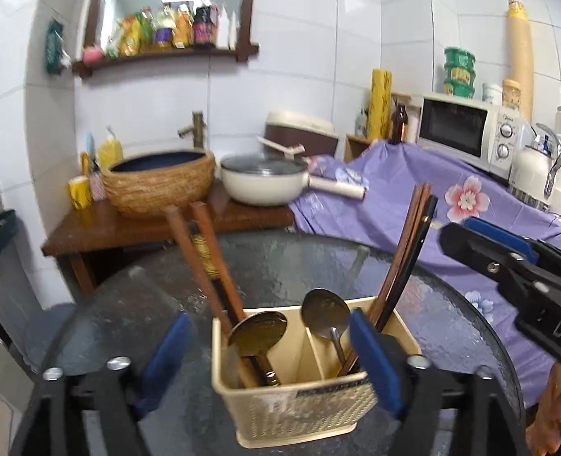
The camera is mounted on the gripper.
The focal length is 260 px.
> Can you tell if the spot at pixel 269,298 is closer to the camera than the spoon at 257,334? (yes/no)
no
> Any idea how far the spoon at 257,334 is from the divided utensil basket at 304,408 in inches? No need to be exact.
3 inches
> Is it the spot at pixel 286,150 or the divided utensil basket at 304,408 that's closer to the camera?
the divided utensil basket at 304,408
> Which has the larger distance to the camera, the spot at pixel 395,277 or the spot at pixel 372,221?
the spot at pixel 372,221
